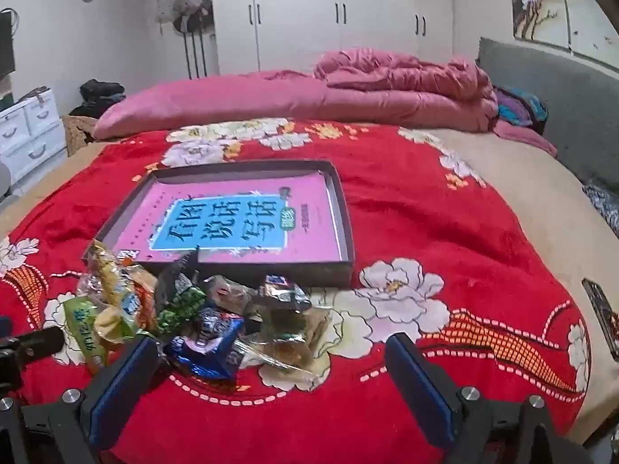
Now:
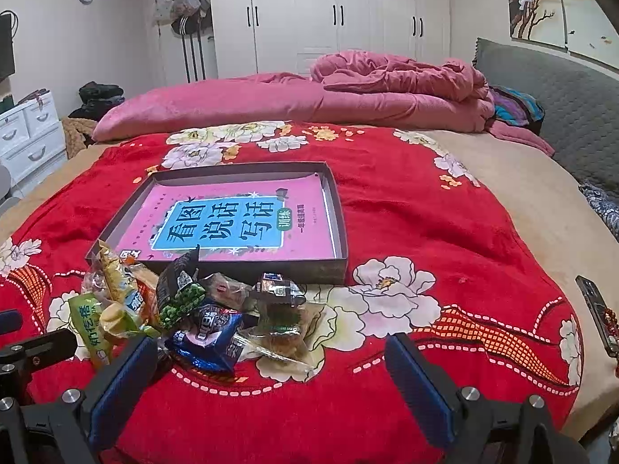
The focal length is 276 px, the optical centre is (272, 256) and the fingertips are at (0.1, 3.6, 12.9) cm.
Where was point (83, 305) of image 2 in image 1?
[78, 309]
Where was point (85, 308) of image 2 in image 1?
[80, 312]
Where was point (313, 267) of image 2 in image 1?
[318, 270]
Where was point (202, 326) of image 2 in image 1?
[201, 332]
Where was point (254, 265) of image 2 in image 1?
[256, 266]
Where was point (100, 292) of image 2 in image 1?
[95, 294]
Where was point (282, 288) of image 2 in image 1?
[287, 292]
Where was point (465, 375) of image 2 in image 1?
[470, 379]
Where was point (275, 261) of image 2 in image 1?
[278, 263]
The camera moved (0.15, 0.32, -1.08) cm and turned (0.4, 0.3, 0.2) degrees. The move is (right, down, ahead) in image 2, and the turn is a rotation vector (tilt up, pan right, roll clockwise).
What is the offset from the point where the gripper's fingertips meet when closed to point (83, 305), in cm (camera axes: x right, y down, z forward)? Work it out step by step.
Same point in image 1: (78, 309)
Lens distortion: too large to triangulate
Depth by eye ≈ 20.0 cm
Right of the camera ≈ -16.8 cm
Down from the camera ≈ 4.4 cm
Offset = (right, down, depth) − fingertips = (-16.8, 4.4, 20.0) − (0.1, 3.6, 12.9) = (-16.9, 0.8, 7.1) cm
If I closed now, would that point be between the fingertips? no
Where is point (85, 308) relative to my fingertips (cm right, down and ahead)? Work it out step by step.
Same point in image 1: (80, 312)
Lens distortion: too large to triangulate
Depth by eye ≈ 19.9 cm
Right of the camera ≈ -16.5 cm
Down from the camera ≈ 4.6 cm
Offset = (right, down, depth) − fingertips = (-16.5, 4.6, 19.9) − (0.1, 3.6, 12.9) = (-16.6, 1.0, 7.0) cm
If I closed now, would that point be between the fingertips? no
